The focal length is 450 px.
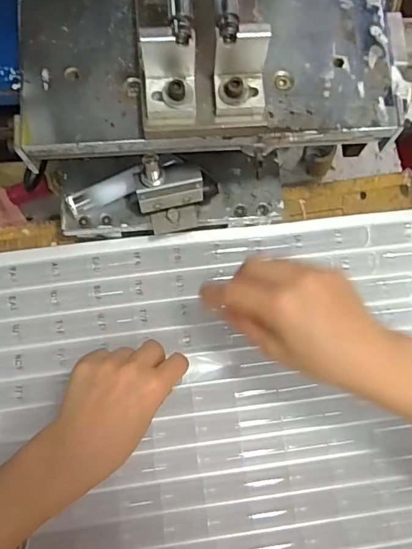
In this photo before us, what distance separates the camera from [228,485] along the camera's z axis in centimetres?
37.5

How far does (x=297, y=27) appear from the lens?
0.329 meters

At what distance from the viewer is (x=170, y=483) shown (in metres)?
0.373

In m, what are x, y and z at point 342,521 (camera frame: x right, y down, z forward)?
(0.119, 0.219, 0.370)

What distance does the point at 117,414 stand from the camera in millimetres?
295

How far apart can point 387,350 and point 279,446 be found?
0.161m

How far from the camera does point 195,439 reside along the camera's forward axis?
38.5 centimetres

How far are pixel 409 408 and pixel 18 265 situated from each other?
340 mm

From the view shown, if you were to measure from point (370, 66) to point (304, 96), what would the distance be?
0.170 ft

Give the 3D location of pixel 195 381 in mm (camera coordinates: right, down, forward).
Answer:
(-9, 101, 401)

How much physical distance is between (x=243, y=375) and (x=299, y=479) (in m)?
0.103

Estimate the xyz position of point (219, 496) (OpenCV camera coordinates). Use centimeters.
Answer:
(1.2, 19.6, 37.2)

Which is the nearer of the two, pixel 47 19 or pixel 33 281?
pixel 47 19

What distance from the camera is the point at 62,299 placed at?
405 millimetres

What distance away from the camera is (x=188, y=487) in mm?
374

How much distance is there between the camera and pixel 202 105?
0.299m

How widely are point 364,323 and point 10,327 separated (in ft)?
0.974

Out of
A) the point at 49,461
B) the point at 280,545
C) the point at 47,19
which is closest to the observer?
the point at 49,461

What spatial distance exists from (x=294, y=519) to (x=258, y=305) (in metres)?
0.214

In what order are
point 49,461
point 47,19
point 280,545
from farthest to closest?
point 280,545 → point 47,19 → point 49,461

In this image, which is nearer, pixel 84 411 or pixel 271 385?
pixel 84 411

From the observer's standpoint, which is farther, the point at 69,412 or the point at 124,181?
the point at 124,181

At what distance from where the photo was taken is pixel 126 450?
0.970ft
